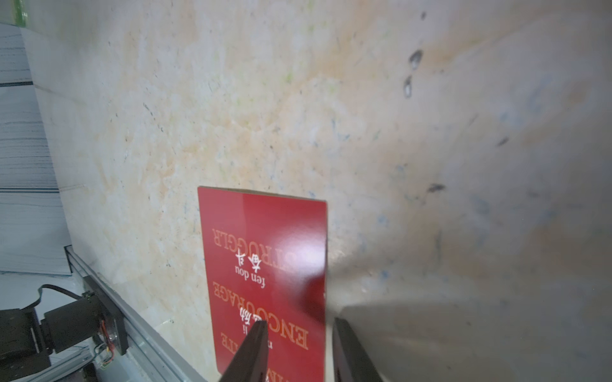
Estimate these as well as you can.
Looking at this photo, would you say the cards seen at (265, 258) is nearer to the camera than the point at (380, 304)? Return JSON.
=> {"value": false}
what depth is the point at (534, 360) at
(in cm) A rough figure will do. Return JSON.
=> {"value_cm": 6}
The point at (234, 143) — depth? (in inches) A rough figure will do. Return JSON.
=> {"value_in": 4}
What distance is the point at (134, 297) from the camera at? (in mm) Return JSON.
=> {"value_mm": 276}
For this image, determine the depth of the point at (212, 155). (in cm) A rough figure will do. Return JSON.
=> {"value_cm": 13}
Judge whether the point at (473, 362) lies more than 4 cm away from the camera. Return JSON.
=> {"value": true}
